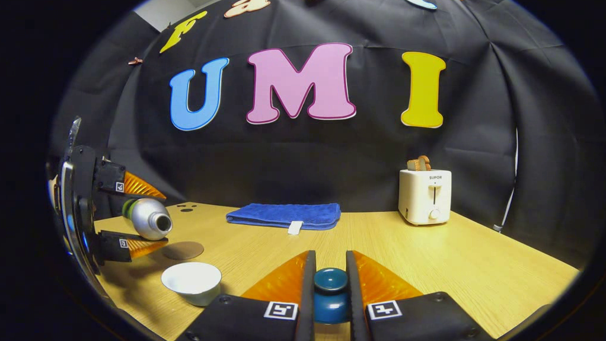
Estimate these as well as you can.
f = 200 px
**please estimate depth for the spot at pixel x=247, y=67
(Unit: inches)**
about 24.2 in

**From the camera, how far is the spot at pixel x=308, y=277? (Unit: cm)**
about 9.9 cm

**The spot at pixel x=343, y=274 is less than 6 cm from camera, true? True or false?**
false

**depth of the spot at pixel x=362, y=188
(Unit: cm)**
about 65.3 cm

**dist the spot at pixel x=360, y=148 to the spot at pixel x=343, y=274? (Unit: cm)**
about 56.5 cm

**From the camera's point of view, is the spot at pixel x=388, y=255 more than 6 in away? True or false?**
true

